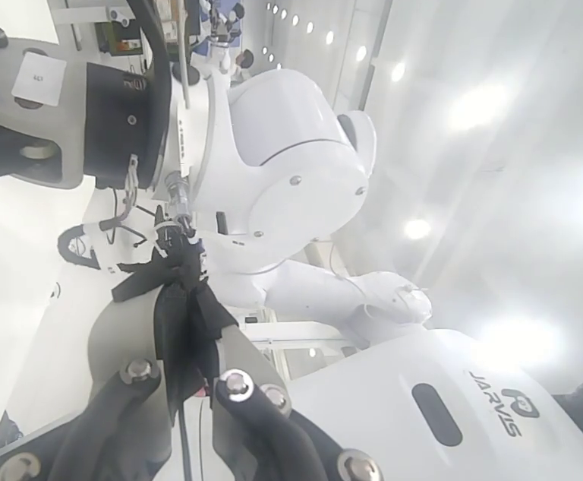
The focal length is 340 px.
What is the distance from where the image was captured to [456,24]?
4714 millimetres

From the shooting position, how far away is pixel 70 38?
7.039ft

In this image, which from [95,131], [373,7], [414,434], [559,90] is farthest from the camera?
[373,7]

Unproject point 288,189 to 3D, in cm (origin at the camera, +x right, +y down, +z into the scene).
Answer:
(-0.5, -2.6, 20.1)

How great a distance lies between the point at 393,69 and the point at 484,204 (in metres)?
2.29

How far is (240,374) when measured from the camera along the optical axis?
0.280ft

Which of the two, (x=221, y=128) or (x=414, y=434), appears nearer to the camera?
(x=221, y=128)

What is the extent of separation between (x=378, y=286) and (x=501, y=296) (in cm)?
409.8

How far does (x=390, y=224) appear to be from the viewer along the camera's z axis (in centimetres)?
546.8

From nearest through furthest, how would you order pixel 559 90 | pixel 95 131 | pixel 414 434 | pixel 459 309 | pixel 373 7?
pixel 95 131, pixel 414 434, pixel 559 90, pixel 459 309, pixel 373 7

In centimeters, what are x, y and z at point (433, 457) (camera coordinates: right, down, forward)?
(13.8, 22.2, 36.2)

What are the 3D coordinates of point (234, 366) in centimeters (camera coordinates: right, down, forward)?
(-1.6, 3.6, 9.1)

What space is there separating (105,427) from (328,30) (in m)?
7.30

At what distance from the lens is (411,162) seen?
5.19 metres

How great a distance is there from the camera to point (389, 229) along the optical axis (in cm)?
548.8

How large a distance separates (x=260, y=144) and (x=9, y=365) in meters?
0.36

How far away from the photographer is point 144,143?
0.567 ft

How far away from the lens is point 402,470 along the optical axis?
0.36 metres

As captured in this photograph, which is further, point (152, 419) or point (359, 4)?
point (359, 4)

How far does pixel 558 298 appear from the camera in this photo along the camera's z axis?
378.3 cm

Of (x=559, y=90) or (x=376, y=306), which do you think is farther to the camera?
(x=559, y=90)

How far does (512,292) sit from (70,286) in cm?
418.4

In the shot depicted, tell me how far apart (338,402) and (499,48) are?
4705 millimetres
